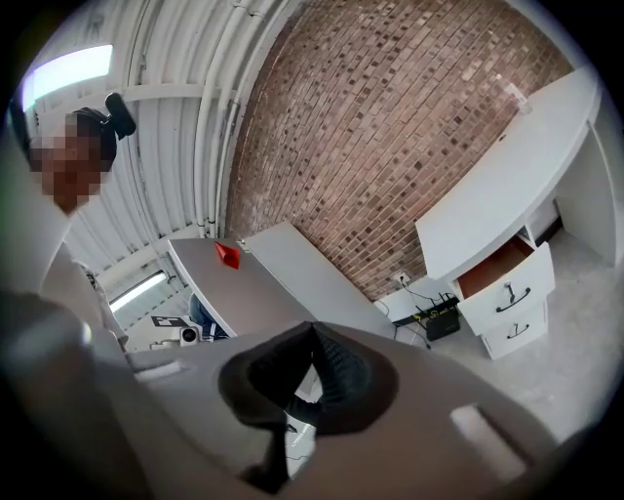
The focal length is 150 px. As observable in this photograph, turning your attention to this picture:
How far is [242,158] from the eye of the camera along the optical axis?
1.45m

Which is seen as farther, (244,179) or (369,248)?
(244,179)

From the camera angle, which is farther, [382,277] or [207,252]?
[382,277]

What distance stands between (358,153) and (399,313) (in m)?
1.36

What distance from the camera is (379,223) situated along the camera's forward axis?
3.309 ft

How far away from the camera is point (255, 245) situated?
1.05 metres

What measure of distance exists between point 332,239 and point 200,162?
1.58m

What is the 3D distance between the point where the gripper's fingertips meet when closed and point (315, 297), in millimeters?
976

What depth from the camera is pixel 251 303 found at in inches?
24.88

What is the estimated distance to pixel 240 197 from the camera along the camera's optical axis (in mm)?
1765

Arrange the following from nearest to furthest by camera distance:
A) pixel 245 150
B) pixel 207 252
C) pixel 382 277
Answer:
pixel 207 252
pixel 382 277
pixel 245 150

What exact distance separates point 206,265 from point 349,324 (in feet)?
3.32

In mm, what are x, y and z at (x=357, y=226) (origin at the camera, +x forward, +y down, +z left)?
(1115, -182, -354)

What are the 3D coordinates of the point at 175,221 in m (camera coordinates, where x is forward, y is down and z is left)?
(1.834, -0.451, 2.177)

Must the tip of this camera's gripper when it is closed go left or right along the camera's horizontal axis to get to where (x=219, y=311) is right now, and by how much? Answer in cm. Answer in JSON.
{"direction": "left", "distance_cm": 33.7}

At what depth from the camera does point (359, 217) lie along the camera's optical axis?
1073 mm

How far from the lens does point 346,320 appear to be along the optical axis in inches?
40.89

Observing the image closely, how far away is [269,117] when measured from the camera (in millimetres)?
1047

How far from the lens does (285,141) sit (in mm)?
1092

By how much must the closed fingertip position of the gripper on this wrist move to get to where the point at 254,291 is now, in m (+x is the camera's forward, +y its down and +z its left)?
(0.614, 0.164, 0.287)

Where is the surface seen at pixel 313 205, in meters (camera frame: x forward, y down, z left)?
(1.244, -0.379, -0.014)

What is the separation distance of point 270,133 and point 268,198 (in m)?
0.65

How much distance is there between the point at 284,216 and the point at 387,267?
108.4cm

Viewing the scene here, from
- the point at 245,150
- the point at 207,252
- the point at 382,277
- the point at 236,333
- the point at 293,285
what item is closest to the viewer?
the point at 236,333

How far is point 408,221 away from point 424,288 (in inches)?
21.72

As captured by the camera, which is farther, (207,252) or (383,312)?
(383,312)

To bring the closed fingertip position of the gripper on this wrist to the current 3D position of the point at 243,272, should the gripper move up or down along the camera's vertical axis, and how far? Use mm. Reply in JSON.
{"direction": "down", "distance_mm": 76}
